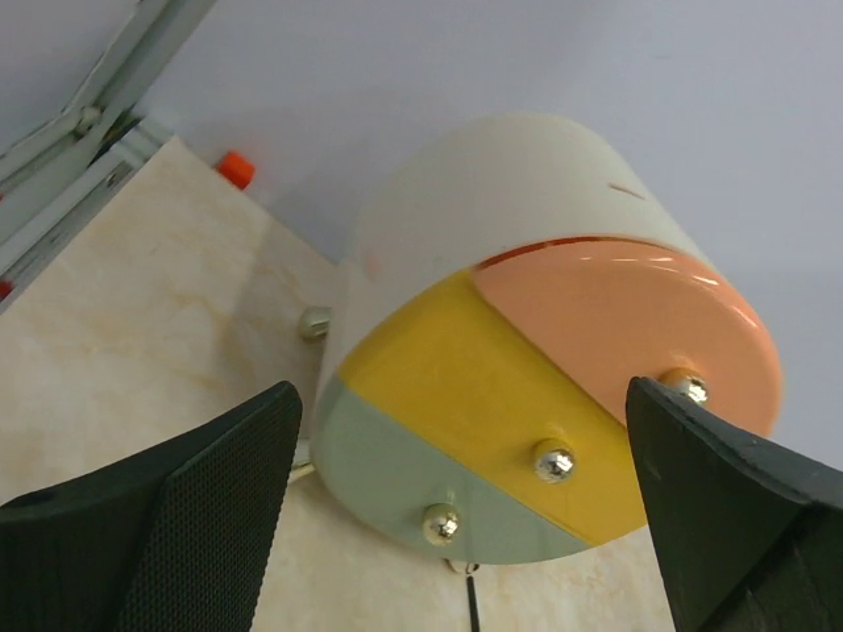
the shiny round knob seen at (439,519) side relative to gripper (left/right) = left
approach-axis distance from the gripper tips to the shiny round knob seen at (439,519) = 1.4 in
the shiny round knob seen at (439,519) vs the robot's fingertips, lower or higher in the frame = lower
